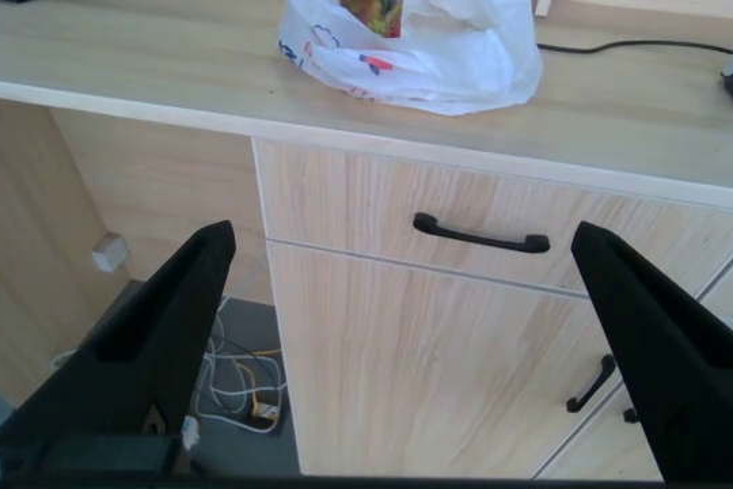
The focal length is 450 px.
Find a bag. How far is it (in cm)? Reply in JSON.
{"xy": [460, 67], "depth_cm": 34.3}
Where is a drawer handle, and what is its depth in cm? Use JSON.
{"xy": [535, 245], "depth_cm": 41.8}
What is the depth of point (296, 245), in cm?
49.5
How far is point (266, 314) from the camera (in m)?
1.337
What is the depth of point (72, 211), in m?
1.127
